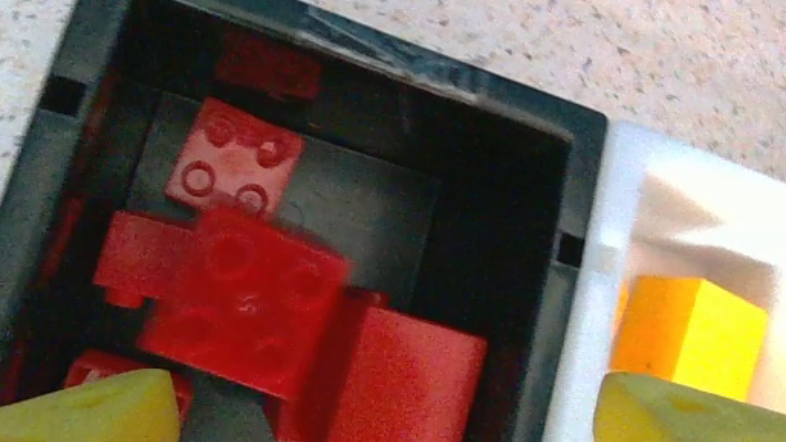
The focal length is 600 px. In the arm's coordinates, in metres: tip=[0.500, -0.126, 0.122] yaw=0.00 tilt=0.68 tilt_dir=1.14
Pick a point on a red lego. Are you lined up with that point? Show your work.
Red lego: pixel (242, 158)
Spot straight below the gripper: (316, 355)
Offset right in the picture ≈ -0.016 m
Offset up in the picture ≈ 0.052 m
Picture right, in the arm's axes = (cos(yaw), sin(yaw)) = (cos(0.00), sin(0.00)) = (1.000, 0.000)
Picture up, in the arm's axes = (-sin(yaw), cos(yaw)) = (0.000, 1.000)
Move = offset right * picture right + offset up * picture up = -0.016 * (1.000, 0.000) + 0.052 * (0.000, 1.000) = (-0.016, 0.052) m
Target = tip + move = (0.500, -0.126) + (-0.016, 0.052) = (0.484, -0.074) m
Distance to move = sqrt((-0.016)^2 + 0.052^2) = 0.054 m
Lined up (within 0.02 m)? 0.054 >= 0.02, so no
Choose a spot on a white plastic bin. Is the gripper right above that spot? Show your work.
White plastic bin: pixel (679, 211)
Spot straight below the gripper: (316, 355)
Offset right in the picture ≈ 0.108 m
Offset up in the picture ≈ 0.037 m
Picture right, in the arm's axes = (cos(yaw), sin(yaw)) = (cos(0.00), sin(0.00)) = (1.000, 0.000)
Picture up, in the arm's axes = (-sin(yaw), cos(yaw)) = (0.000, 1.000)
Move = offset right * picture right + offset up * picture up = 0.108 * (1.000, 0.000) + 0.037 * (0.000, 1.000) = (0.108, 0.037) m
Target = tip + move = (0.500, -0.126) + (0.108, 0.037) = (0.608, -0.089) m
Distance to move = sqrt(0.108^2 + 0.037^2) = 0.114 m
Lined up (within 0.02 m)? 0.114 >= 0.02, so no
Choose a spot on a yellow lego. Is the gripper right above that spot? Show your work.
Yellow lego: pixel (690, 334)
Spot straight below the gripper: (316, 355)
Offset right in the picture ≈ 0.132 m
Offset up in the picture ≈ -0.002 m
Picture right, in the arm's axes = (cos(yaw), sin(yaw)) = (cos(0.00), sin(0.00)) = (1.000, 0.000)
Picture up, in the arm's axes = (-sin(yaw), cos(yaw)) = (0.000, 1.000)
Move = offset right * picture right + offset up * picture up = 0.132 * (1.000, 0.000) + (-0.002) * (0.000, 1.000) = (0.132, -0.002) m
Target = tip + move = (0.500, -0.126) + (0.132, -0.002) = (0.632, -0.128) m
Distance to move = sqrt(0.132^2 + (-0.002)^2) = 0.132 m
Lined up (within 0.02 m)? 0.132 >= 0.02, so no
